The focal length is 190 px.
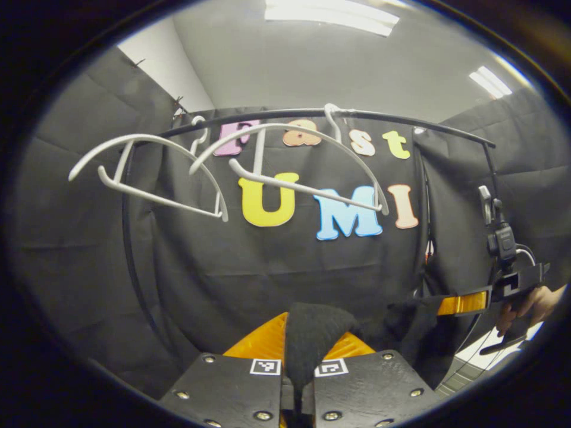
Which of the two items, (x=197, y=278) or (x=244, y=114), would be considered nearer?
(x=244, y=114)

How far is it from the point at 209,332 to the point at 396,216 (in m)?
1.227

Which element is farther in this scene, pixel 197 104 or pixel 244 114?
pixel 197 104

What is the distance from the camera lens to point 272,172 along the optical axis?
101.4cm

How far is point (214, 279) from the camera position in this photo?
815 mm

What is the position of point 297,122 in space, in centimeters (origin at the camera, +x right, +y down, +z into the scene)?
(6.8, -68.8, 112.9)

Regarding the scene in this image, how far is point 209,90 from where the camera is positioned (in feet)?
6.714

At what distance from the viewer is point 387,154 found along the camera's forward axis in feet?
3.360

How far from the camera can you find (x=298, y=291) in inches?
31.74

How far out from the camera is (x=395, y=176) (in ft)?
3.194

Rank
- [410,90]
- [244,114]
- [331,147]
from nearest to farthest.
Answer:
[244,114] < [331,147] < [410,90]

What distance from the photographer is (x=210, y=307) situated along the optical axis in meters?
0.777

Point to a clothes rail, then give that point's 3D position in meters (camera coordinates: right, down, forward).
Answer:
(297, 113), at (0.019, -0.201, 0.291)

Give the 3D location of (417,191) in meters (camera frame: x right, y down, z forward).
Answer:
(0.802, -0.158, 0.956)

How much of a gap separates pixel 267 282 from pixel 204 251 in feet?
1.144

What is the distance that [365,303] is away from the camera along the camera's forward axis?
30.52 inches

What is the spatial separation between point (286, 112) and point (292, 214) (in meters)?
0.663

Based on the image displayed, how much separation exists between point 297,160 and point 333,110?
76.5 cm
